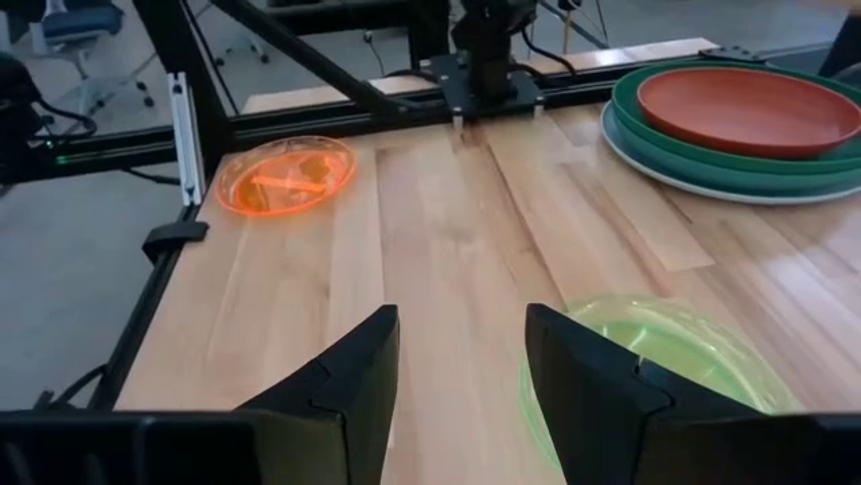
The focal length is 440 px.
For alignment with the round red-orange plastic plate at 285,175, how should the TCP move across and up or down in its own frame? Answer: left by 0.17 m, down by 0.04 m
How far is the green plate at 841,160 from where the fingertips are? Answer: 0.43 m
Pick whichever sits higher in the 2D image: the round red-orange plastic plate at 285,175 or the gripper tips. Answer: the round red-orange plastic plate at 285,175
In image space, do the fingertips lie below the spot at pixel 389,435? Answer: no
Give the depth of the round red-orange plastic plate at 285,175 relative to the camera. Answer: 0.50 m
